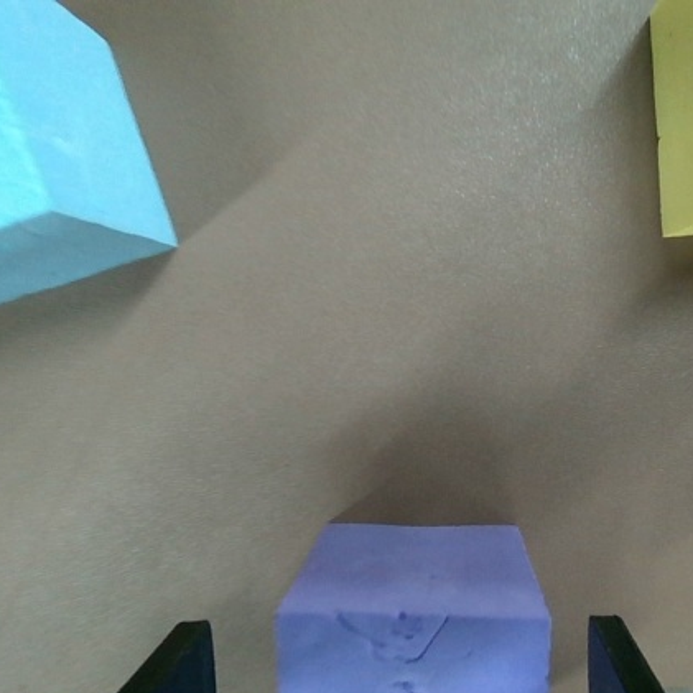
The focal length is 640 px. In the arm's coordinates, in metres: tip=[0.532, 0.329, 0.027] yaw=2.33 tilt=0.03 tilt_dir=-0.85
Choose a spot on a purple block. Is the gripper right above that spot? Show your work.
Purple block: pixel (412, 629)
Where the gripper would land: (401, 629)
Gap right in the picture ≈ 0.004 m
Gap up in the picture ≈ 0.013 m
Picture right, in the arm's axes = (cos(yaw), sin(yaw)) = (cos(2.33), sin(2.33)) = (-0.688, 0.725)
Picture up, in the arm's axes = (-sin(yaw), cos(yaw)) = (-0.725, -0.688)
Move = gap right * picture right + gap up * picture up = 0.004 * (-0.688, 0.725) + 0.013 * (-0.725, -0.688) = (-0.012, -0.006) m
New position = tip + move = (0.532, 0.329) + (-0.012, -0.006) = (0.520, 0.323) m
Length of the move = sqrt((-0.012)^2 + (-0.006)^2) = 0.013 m
Lined up (within 0.02 m)? 0.013 < 0.02, so yes
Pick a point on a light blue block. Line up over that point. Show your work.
Light blue block: pixel (35, 188)
Where the gripper would land: (401, 629)
Gap right in the picture ≈ -0.067 m
Gap up in the picture ≈ 0.105 m
Picture right, in the arm's axes = (cos(yaw), sin(yaw)) = (cos(2.33), sin(2.33)) = (-0.688, 0.725)
Picture up, in the arm's axes = (-sin(yaw), cos(yaw)) = (-0.725, -0.688)
Move = gap right * picture right + gap up * picture up = -0.067 * (-0.688, 0.725) + 0.105 * (-0.725, -0.688) = (-0.030, -0.121) m
New position = tip + move = (0.532, 0.329) + (-0.030, -0.121) = (0.502, 0.208) m
Length of the move = sqrt((-0.030)^2 + (-0.121)^2) = 0.125 m
Lined up before moving (within 0.02 m)? 0.125 >= 0.02, so no
